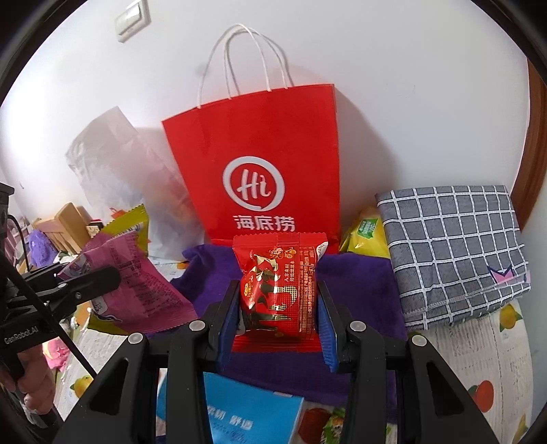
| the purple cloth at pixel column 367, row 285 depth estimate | 28.0 cm. |
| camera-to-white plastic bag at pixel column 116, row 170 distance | 24.6 cm. |
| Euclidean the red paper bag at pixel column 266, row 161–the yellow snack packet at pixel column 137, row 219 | 15.9 cm. |
